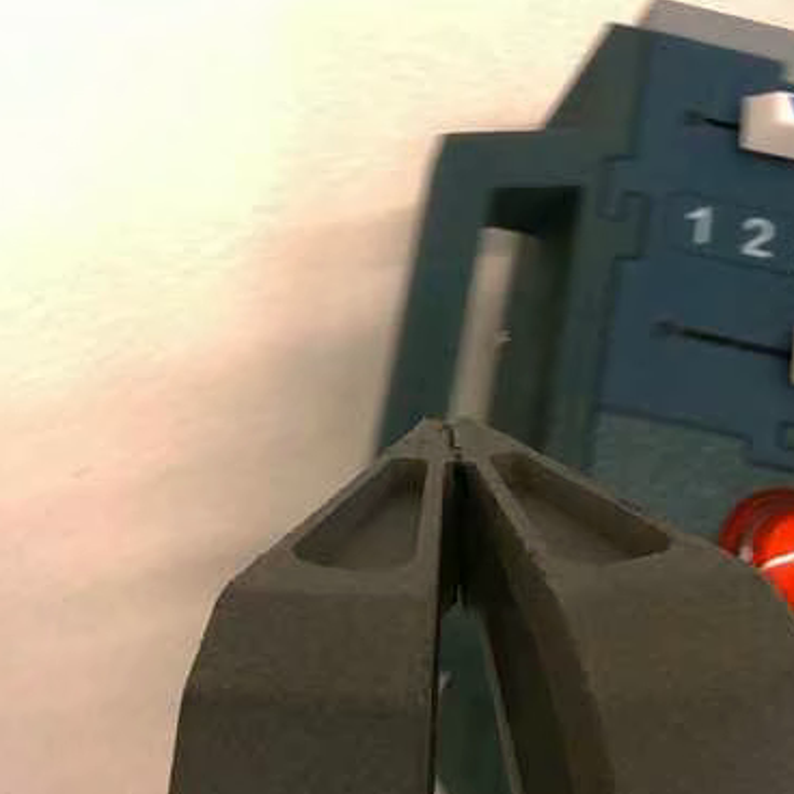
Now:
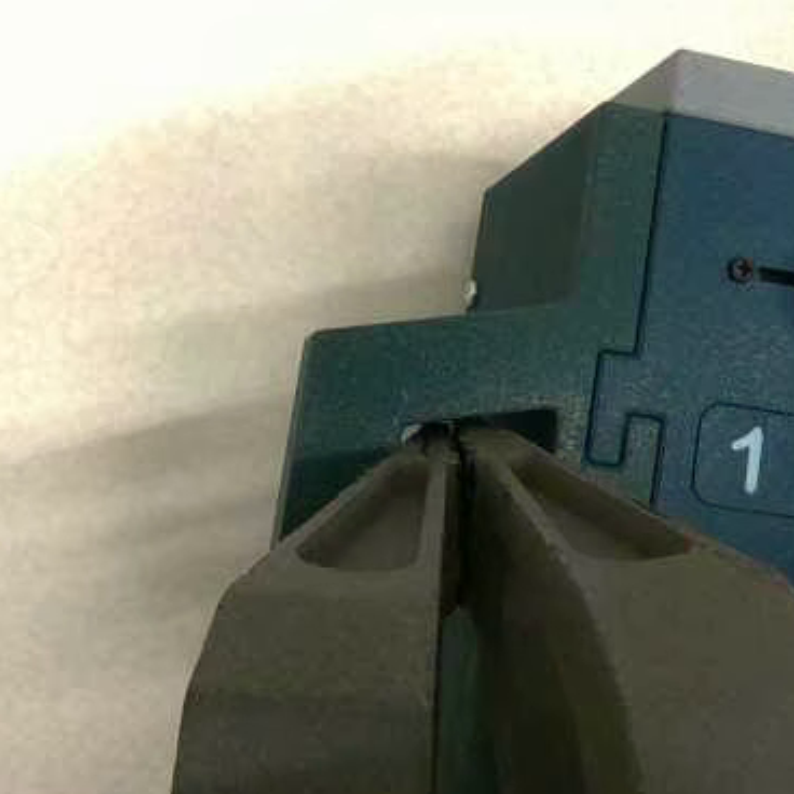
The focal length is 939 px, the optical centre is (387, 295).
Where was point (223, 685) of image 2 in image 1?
on the gripper
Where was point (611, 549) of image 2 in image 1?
on the gripper
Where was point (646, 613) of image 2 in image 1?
on the gripper
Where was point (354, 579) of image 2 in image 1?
on the gripper
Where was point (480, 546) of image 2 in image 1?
on the gripper
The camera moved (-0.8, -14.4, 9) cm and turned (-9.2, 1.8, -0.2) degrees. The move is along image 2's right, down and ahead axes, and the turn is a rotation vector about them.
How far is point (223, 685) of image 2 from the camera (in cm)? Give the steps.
Same point in image 1: it moves with the camera, so can't triangulate
Estimated depth: about 7.1 cm
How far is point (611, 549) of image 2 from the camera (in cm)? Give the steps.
Same point in image 1: it moves with the camera, so can't triangulate
Estimated depth: about 9.4 cm
